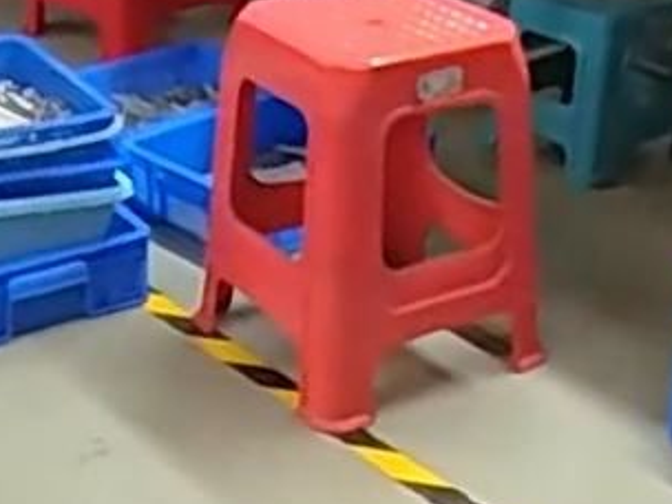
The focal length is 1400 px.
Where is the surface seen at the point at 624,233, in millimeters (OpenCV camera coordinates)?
(542, -35, 2616)

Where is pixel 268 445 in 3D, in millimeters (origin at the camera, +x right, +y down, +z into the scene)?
(-77, 220, 1582)

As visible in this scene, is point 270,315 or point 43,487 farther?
point 270,315

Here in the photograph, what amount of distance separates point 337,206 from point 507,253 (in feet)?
0.767

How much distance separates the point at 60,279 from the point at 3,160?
16.6 cm

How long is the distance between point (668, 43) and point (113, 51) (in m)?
1.040

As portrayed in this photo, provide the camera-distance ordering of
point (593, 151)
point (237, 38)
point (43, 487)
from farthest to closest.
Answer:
point (593, 151)
point (237, 38)
point (43, 487)

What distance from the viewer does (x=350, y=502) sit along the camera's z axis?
148.8 centimetres

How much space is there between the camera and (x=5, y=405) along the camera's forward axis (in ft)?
5.492

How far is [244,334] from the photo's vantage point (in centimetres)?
178.5

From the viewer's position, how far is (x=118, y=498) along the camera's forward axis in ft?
4.932

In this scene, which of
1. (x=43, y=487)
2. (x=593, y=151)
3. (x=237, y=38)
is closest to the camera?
(x=43, y=487)

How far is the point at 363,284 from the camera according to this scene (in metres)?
1.559

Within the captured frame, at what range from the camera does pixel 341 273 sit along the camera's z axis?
5.101 feet

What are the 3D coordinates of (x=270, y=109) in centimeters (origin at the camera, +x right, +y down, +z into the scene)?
(-9.7, -21.1, 209.6)

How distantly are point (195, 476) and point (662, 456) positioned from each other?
20.79 inches

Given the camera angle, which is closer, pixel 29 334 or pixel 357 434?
pixel 357 434

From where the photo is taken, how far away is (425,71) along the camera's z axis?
1.545m

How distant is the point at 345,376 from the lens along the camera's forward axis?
1.589 metres

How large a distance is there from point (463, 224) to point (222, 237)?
0.985 feet

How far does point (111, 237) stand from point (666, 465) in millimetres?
754

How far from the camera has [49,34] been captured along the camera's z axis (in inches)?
111.20

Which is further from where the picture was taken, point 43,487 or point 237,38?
point 237,38
